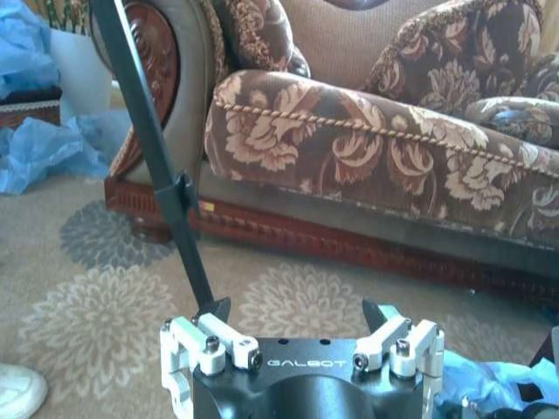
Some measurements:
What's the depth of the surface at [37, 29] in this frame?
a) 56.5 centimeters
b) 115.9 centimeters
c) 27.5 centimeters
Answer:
b) 115.9 centimeters
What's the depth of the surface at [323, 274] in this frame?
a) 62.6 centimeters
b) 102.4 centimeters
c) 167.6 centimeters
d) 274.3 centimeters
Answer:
b) 102.4 centimeters
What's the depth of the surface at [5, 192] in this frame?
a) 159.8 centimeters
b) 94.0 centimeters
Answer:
b) 94.0 centimeters
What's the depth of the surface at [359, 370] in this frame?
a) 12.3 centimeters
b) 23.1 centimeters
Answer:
a) 12.3 centimeters
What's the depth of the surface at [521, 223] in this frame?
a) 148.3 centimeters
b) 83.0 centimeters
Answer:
b) 83.0 centimeters
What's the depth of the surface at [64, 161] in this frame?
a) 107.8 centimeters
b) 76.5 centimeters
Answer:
a) 107.8 centimeters
